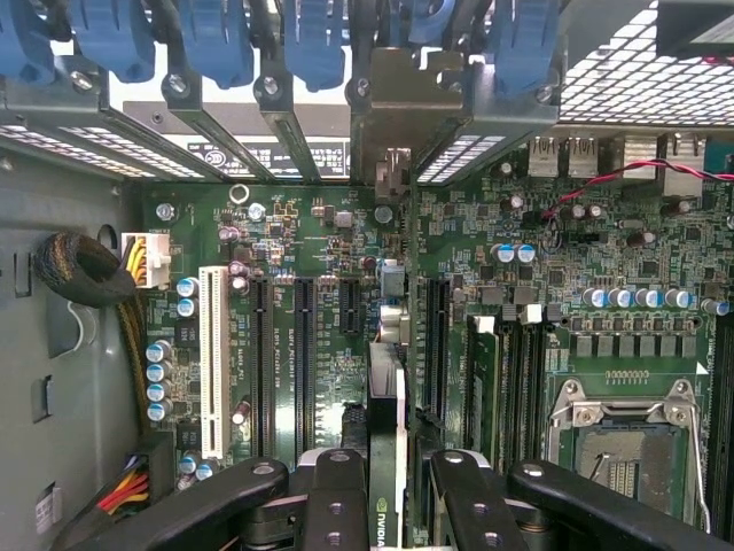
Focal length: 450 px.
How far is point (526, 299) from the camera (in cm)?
21.3
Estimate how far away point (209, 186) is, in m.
0.206
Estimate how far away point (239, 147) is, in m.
0.140
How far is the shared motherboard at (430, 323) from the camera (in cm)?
21.7
